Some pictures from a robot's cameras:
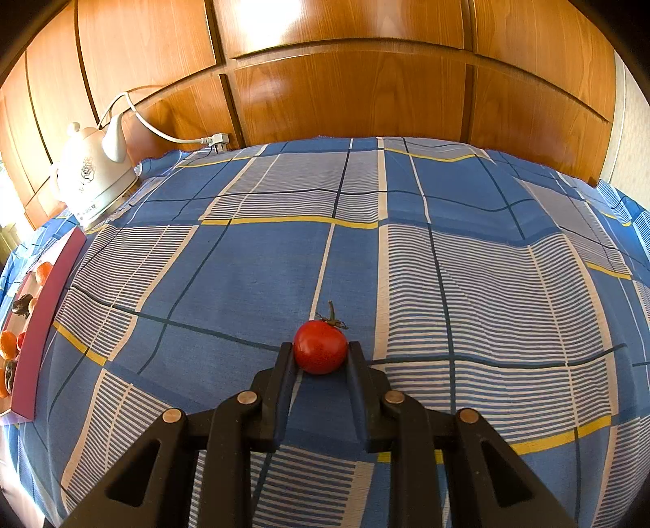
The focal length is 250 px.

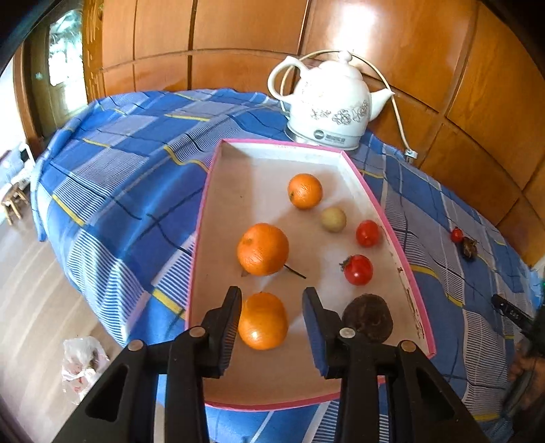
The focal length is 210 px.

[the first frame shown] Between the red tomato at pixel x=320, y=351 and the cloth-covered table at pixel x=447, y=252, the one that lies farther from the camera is the cloth-covered table.
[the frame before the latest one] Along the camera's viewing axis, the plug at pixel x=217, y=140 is three hundred fifty-four millimetres out.
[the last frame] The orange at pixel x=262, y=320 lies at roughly one hundred twenty-three millimetres from the camera.
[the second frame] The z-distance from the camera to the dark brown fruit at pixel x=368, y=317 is one hundred thirty-five millimetres.
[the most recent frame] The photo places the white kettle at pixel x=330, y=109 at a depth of two hundred eighty-three millimetres.
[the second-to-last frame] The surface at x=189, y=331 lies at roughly one hundred forty-one millimetres from the camera.
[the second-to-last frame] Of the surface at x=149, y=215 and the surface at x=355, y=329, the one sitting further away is the surface at x=149, y=215.
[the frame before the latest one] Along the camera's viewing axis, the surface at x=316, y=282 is one hundred fifty-seven millimetres out.
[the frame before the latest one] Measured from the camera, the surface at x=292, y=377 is one hundred three millimetres away.
